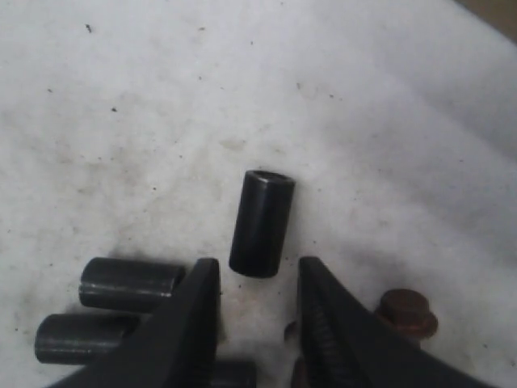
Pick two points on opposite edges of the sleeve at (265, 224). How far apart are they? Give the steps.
Real size ≈ 1.7 cm
Opposite edges: (236, 219), (286, 229)
Apparent size = √((286 - 236)² + (229 - 219)²) = 51 px
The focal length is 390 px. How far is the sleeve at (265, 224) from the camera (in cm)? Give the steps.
Distance from the camera = focal length · real size / apparent size = 390 · 1.7 / 51 = 13.0 cm
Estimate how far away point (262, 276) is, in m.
0.133
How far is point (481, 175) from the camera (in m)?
0.134
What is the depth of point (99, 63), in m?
0.145
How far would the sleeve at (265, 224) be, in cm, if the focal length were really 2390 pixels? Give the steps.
Distance from the camera = focal length · real size / apparent size = 2390 · 1.7 / 51 = 79.7 cm
